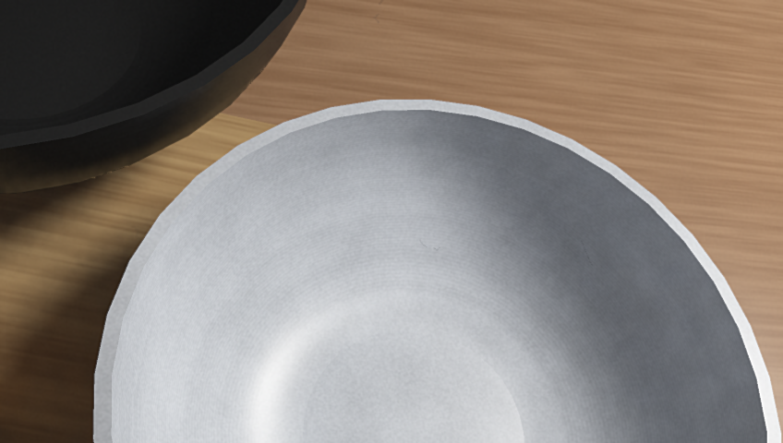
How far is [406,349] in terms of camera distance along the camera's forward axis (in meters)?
0.213

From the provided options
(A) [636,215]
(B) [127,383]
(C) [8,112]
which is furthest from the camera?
(C) [8,112]

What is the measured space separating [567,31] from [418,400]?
0.139m

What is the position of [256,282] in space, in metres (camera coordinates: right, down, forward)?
(-0.032, 0.014, 0.203)

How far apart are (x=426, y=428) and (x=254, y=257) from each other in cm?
5.7

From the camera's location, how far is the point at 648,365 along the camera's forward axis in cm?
20.5

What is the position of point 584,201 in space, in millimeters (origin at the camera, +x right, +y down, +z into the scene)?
(47, -5, 209)

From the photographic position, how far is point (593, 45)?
28.2 centimetres

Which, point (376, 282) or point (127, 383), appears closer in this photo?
point (127, 383)

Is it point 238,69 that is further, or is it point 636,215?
point 636,215

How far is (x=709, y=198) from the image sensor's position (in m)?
0.259

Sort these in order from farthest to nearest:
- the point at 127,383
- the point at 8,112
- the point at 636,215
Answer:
the point at 8,112
the point at 636,215
the point at 127,383

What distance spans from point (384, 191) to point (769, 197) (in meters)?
0.127

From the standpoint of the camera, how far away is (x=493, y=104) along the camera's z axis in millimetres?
262

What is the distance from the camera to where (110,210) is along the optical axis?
22.1cm

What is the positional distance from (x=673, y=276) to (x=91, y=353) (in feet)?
0.447

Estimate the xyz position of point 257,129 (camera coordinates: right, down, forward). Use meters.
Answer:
(-0.037, -0.026, 0.242)

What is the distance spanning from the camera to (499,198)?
0.216 metres

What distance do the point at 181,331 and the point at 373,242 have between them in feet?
0.178

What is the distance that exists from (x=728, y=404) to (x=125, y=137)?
0.138 meters

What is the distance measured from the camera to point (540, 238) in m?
0.217

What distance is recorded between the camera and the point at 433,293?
221 millimetres

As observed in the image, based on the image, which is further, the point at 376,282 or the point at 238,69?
the point at 376,282
